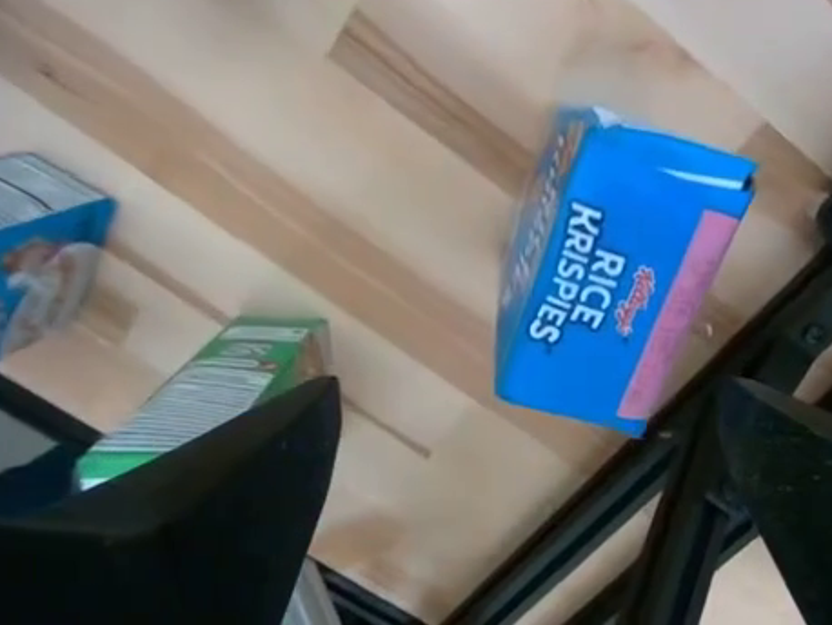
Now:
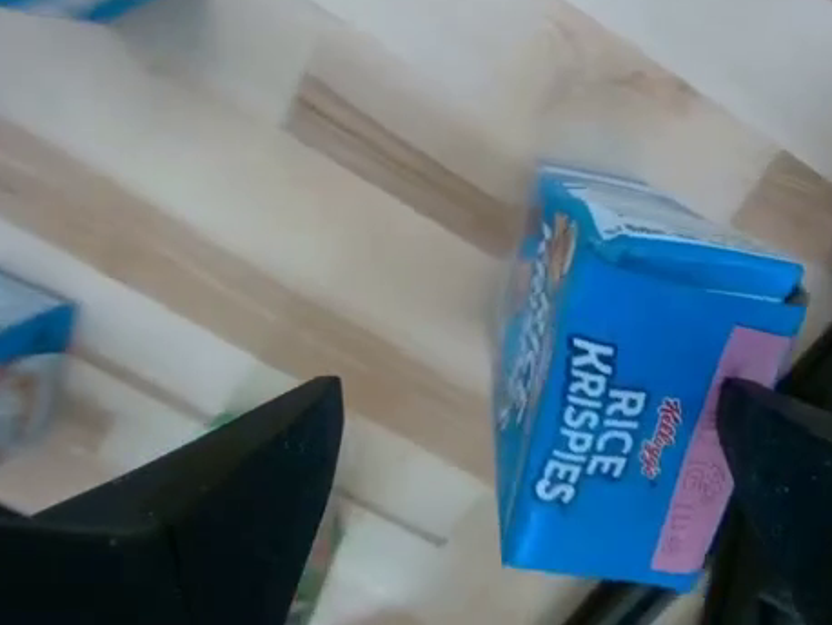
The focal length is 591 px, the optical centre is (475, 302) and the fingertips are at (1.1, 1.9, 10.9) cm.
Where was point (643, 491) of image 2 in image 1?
[616, 345]
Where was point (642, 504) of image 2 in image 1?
[613, 356]
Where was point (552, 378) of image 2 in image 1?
[553, 237]
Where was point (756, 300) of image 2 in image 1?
[721, 186]
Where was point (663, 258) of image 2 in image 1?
[650, 144]
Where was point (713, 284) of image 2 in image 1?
[687, 169]
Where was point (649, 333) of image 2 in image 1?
[634, 207]
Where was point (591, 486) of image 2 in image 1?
[573, 331]
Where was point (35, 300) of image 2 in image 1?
[81, 192]
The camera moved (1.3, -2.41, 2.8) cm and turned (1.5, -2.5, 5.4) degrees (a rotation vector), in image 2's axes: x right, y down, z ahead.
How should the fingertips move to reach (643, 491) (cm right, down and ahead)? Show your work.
Same point in image 1: (616, 345)
Lens distortion: small
Corrected for the turn = (616, 345) rotated by (-1.5, 2.5, -5.4) degrees = (648, 346)
Shift in y = 346 - 491 = -145 px
Pixels from centre = 346 - 302 = 44 px
Depth = (focal length · move down - pixels from centre · move ahead) / shift = (591 · (-2.41) - 44 · 2.8) / (-145) = (-1424.31 - 123.2) / (-145) = -1547.51 / (-145) = 10.7 cm
Right of the camera = (x - centre x) · depth / focal length = (643 - 475) · 10.7 / 591 = 3.0 cm
Down from the camera = (y - centre y) · depth / focal length = (491 - 302) · 10.7 / 591 = 3.4 cm
From the fingertips = (right, down, depth) - fingertips = (3.0, 3.4, 10.7) - (1.1, 1.9, 10.9) = (1.9, 1.5, -0.2) cm
Would the fingertips close on that exact spot? maybe
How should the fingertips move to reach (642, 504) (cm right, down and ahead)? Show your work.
Same point in image 1: (613, 356)
Lens distortion: small
Corrected for the turn = (613, 356) rotated by (-1.5, 2.5, -5.4) degrees = (646, 358)
Shift in y = 358 - 504 = -146 px
Pixels from centre = 358 - 302 = 56 px
Depth = (focal length · move down - pixels from centre · move ahead) / shift = (591 · (-2.41) - 56 · 2.8) / (-146) = (-1424.31 - 156.8) / (-146) = -1581.11 / (-146) = 10.8 cm
Right of the camera = (x - centre x) · depth / focal length = (642 - 475) · 10.8 / 591 = 3.1 cm
Down from the camera = (y - centre y) · depth / focal length = (504 - 302) · 10.8 / 591 = 3.7 cm
From the fingertips = (right, down, depth) - fingertips = (3.1, 3.7, 10.8) - (1.1, 1.9, 10.9) = (2.0, 1.8, -0.1) cm
Would the fingertips close on that exact spot? maybe
